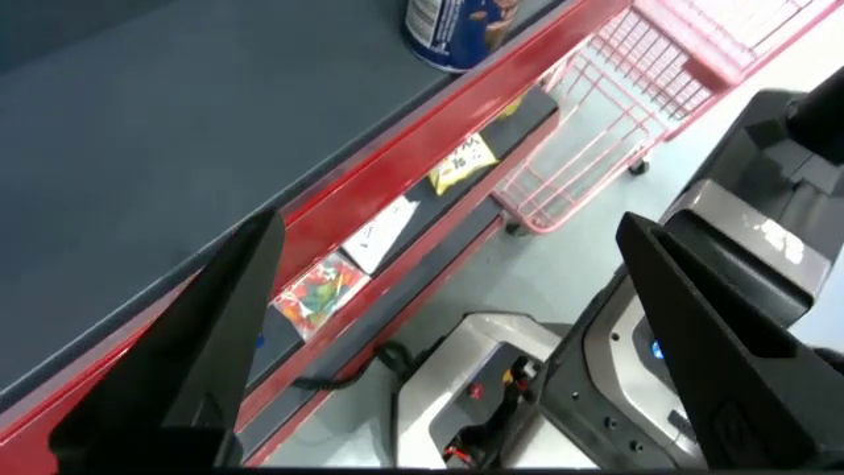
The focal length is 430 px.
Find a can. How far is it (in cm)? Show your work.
Location: (455, 31)
Opposite edges: (405, 36), (504, 36)
Size in pixels = 504 - 405 = 99 px
Actual size ~ 5.9 cm
Distance from the camera = focal length * actual size / size in pixels = 430 * 5.9 / 99 = 25.6 cm
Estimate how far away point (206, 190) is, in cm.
21.1
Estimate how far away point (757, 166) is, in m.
0.457
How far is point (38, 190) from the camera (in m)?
0.198
